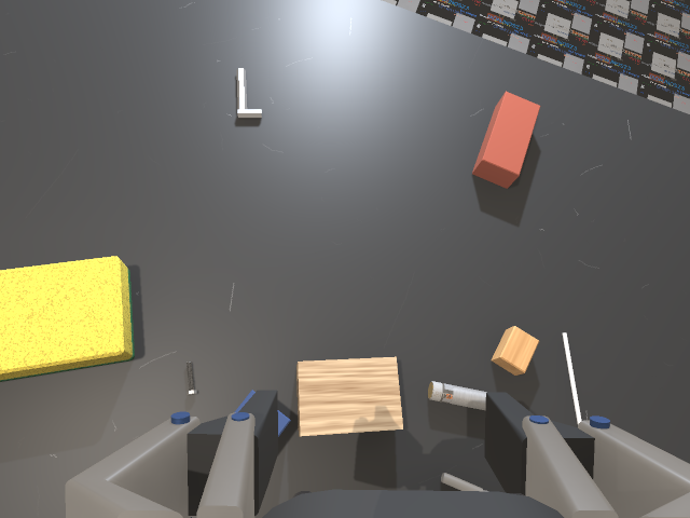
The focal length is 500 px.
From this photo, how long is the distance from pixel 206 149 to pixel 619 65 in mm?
1737

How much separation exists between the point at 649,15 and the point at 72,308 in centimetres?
214.9

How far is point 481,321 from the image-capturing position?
428 millimetres

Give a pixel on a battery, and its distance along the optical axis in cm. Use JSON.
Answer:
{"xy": [457, 395], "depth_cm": 38.9}

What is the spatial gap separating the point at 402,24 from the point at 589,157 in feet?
0.78

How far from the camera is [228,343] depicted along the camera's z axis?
393 mm

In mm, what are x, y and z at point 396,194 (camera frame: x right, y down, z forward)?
(47, -59, 458)

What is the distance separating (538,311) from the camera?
1.436 ft

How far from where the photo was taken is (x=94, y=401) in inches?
14.42

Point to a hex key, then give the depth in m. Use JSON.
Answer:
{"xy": [243, 97], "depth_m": 0.463}

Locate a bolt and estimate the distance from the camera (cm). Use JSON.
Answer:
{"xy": [190, 380], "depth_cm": 37.6}

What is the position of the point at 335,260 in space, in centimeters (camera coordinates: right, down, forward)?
(-0.8, 0.1, 42.9)

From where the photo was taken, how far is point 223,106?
1.527ft

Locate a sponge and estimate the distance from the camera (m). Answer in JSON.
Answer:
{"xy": [65, 317], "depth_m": 0.353}

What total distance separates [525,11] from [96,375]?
6.045ft

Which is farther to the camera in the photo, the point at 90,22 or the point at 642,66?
the point at 642,66

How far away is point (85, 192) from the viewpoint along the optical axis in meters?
0.42

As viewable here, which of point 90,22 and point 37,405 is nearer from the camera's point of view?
point 37,405

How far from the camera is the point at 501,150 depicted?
45.8cm

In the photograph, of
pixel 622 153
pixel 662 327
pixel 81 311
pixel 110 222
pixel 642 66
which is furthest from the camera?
pixel 642 66

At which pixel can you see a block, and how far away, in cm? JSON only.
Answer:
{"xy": [348, 396], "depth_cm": 36.6}

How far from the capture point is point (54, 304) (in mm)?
355
